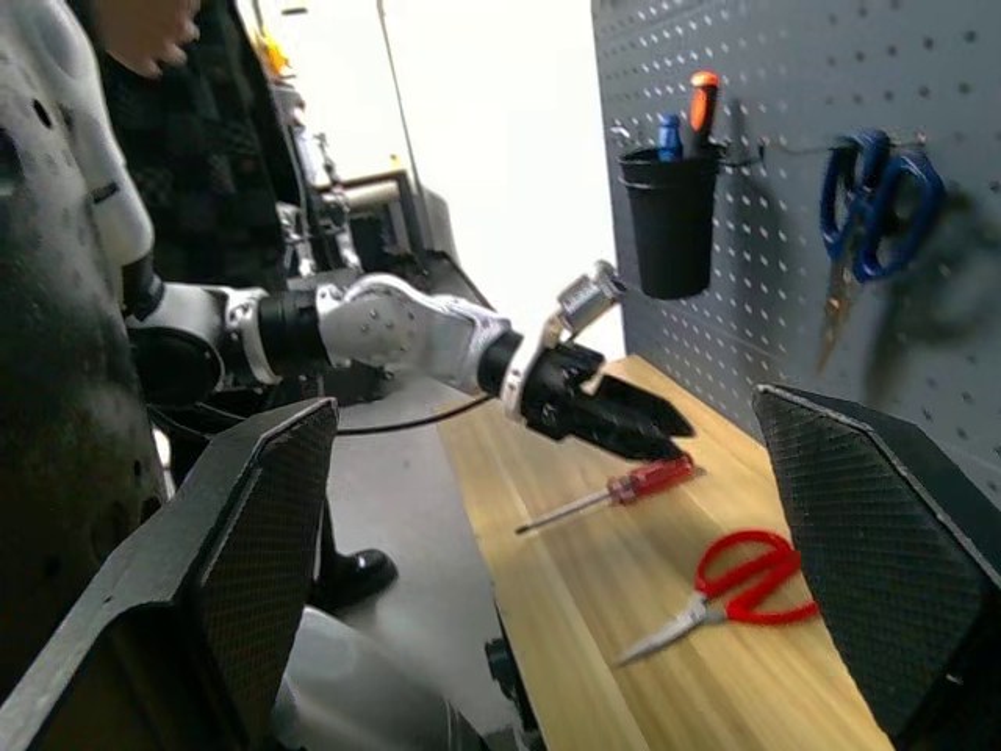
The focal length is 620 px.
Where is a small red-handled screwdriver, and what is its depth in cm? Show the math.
Pixel: (665, 473)
Opposite edges: (517, 533), (694, 461)
Apparent size = √((694 − 517)² + (533 − 461)²) = 191 px
True size ≈ 17.9 cm
Distance = focal length × true size ÷ apparent size = 620 × 17.9 ÷ 191 = 58.1 cm
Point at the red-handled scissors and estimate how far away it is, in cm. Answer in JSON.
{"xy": [776, 564], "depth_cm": 44.4}
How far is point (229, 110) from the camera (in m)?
0.877
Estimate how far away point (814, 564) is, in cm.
8.8
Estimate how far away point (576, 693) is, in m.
0.389
